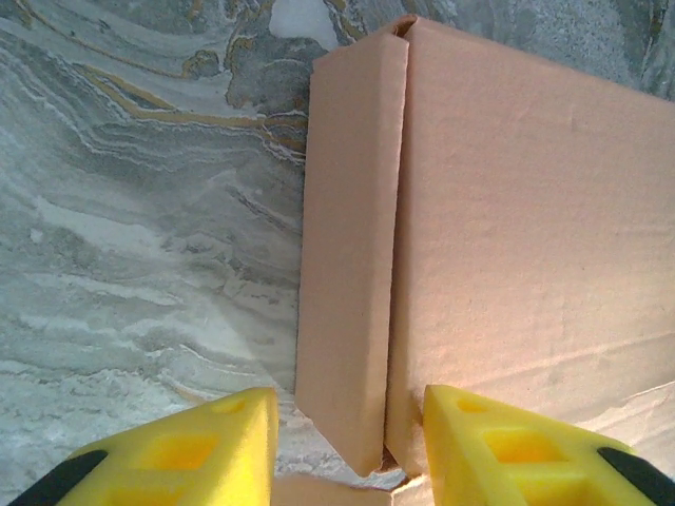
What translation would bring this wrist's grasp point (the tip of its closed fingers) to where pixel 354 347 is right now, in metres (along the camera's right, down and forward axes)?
(0.002, -0.013, 0.002)

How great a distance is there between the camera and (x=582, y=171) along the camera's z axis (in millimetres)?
118

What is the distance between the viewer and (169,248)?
0.107 metres

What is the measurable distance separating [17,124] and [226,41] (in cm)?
5.2

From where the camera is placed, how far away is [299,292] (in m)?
0.128

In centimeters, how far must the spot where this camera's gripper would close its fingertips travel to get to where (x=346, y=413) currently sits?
0.6

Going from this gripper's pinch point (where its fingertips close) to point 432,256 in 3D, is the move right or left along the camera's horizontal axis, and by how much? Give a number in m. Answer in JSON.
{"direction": "right", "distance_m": 0.019}

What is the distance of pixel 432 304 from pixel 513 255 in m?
0.029

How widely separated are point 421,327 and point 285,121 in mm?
69

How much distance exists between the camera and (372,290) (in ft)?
0.295

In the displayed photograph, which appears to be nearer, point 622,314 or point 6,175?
point 6,175

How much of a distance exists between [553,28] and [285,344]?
16.7 centimetres

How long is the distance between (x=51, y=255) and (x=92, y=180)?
0.020 meters

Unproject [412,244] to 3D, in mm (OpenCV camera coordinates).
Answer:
(15, -2, 90)

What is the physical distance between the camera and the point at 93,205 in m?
0.097

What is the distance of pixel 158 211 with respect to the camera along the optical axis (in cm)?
10.5

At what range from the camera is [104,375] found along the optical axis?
103 millimetres

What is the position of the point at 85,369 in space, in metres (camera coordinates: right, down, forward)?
(-0.063, 0.029, 0.101)

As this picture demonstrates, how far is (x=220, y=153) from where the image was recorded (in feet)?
0.363

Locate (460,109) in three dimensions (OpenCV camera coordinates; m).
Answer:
(0.027, -0.033, 0.093)

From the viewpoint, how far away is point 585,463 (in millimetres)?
58

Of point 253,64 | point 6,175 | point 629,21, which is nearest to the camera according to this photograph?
point 6,175

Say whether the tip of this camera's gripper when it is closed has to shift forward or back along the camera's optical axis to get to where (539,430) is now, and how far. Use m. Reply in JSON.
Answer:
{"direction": "back", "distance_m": 0.024}

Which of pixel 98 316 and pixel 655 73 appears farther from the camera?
pixel 655 73

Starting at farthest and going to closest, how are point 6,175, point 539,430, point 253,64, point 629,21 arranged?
point 629,21, point 253,64, point 6,175, point 539,430

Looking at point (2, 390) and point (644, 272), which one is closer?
point (2, 390)
